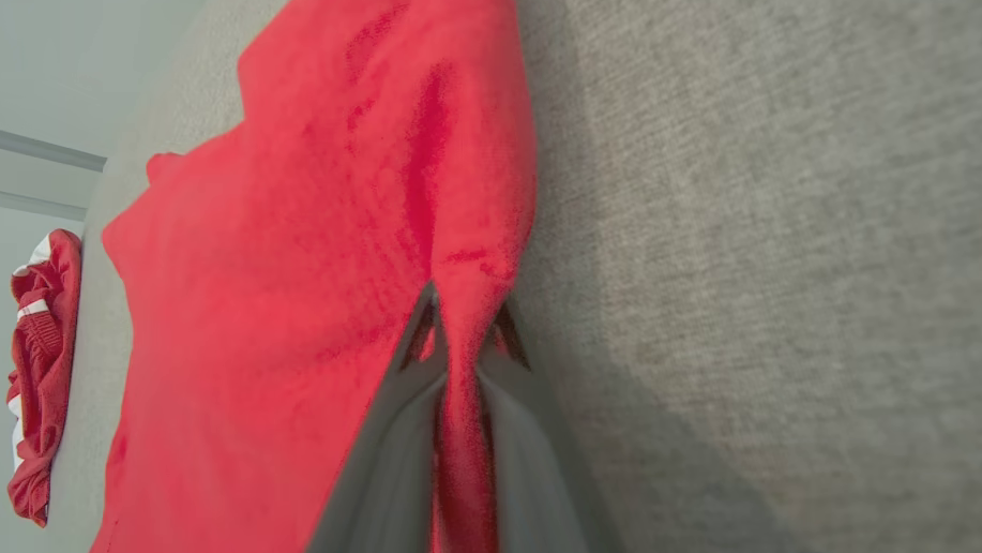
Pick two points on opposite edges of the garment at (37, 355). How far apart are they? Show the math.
True span ≈ 28.3 cm
Edges: (23, 517), (49, 234)
Span in the image = sqrt((49 - 23)^2 + (517 - 234)^2) = 284 px
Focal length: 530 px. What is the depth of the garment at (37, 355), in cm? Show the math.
Distance = focal length * true span / span in the image = 530 * 28.3 / 284 = 52.8 cm
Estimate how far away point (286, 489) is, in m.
0.132
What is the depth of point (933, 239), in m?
0.071
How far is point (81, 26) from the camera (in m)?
0.778
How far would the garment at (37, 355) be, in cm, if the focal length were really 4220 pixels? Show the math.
Distance = focal length * true span / span in the image = 4220 * 28.3 / 284 = 420.5 cm
